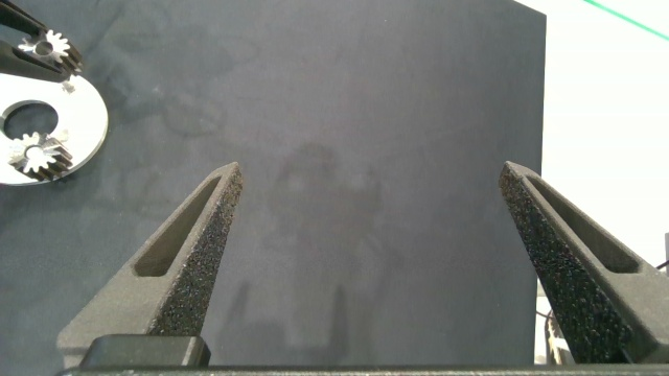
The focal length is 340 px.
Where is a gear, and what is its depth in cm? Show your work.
Location: (40, 160)
Edges: (32, 178), (49, 136)
Apparent size = sqrt((49 - 32)**2 + (178 - 136)**2) = 45 px
Physical size ~ 4.3 cm
Depth = focal length * physical size / apparent size = 340 * 4.3 / 45 = 32.5 cm
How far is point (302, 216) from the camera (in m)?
0.392
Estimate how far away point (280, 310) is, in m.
0.356
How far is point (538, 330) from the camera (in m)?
0.418
